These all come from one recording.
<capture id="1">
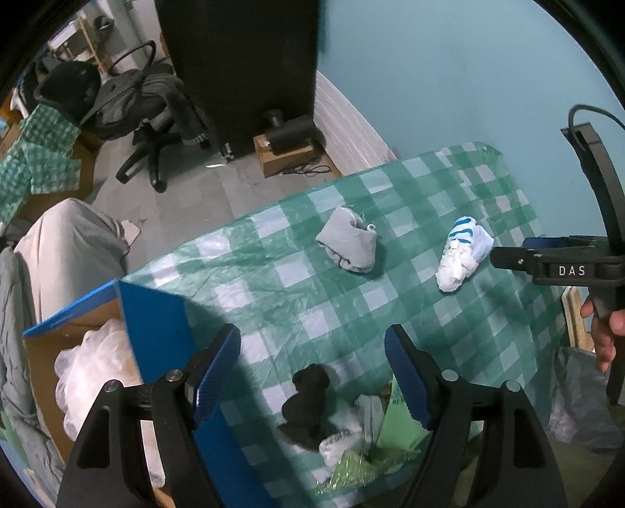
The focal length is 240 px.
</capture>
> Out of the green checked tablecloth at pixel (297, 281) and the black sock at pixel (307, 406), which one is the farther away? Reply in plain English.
Farther: the green checked tablecloth
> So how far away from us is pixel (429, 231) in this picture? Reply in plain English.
The depth is 26.4 centimetres.
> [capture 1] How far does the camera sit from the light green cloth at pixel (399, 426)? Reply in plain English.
16.7 centimetres from the camera.
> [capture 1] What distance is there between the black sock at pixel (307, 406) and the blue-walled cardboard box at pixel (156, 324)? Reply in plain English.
That's roughly 14.8 centimetres.
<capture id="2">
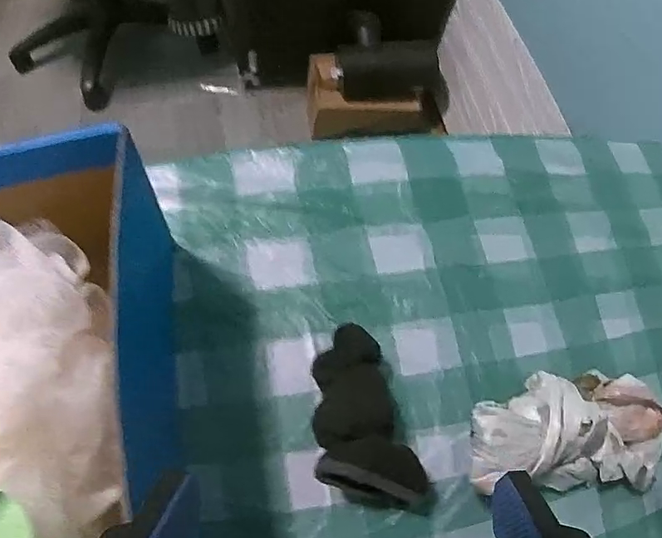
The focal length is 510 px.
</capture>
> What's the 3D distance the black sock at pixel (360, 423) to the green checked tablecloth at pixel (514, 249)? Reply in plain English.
My estimate is 15.4 centimetres.
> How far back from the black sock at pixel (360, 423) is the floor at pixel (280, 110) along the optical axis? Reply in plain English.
The floor at pixel (280, 110) sits 97.2 centimetres further back.
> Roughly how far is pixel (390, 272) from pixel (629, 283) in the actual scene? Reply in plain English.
Somewhere around 16.8 centimetres.
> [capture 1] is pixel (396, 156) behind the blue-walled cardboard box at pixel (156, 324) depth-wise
yes
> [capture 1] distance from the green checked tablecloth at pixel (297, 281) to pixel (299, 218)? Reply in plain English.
Just about 7.0 centimetres.
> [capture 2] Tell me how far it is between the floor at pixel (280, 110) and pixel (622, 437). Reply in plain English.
It's about 110.4 centimetres.
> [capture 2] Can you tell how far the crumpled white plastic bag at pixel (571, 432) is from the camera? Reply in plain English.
The camera is 22.1 centimetres from the crumpled white plastic bag at pixel (571, 432).
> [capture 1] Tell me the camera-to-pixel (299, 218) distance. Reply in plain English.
Looks like 26.1 centimetres.
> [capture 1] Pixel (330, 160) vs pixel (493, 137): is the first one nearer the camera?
no
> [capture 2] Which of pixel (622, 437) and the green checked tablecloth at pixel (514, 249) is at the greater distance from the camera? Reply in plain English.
It's the green checked tablecloth at pixel (514, 249).
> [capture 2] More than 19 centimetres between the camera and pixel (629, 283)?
yes
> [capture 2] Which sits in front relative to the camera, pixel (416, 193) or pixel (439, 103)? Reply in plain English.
Pixel (416, 193) sits closer.
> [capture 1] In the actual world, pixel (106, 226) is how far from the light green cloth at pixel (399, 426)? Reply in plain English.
Just about 129.2 centimetres.
